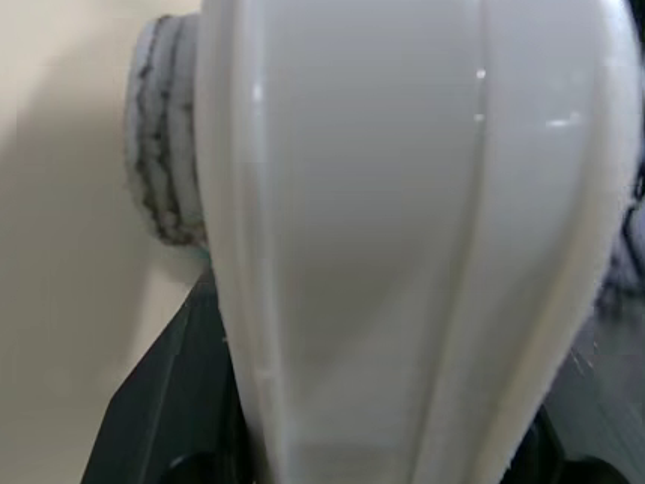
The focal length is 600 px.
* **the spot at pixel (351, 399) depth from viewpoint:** 5.8 centimeters.
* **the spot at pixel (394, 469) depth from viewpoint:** 6.3 centimeters.
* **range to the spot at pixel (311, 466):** 6.3 centimeters.
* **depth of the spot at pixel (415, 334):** 5.6 centimeters.
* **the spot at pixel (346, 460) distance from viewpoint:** 6.2 centimeters.
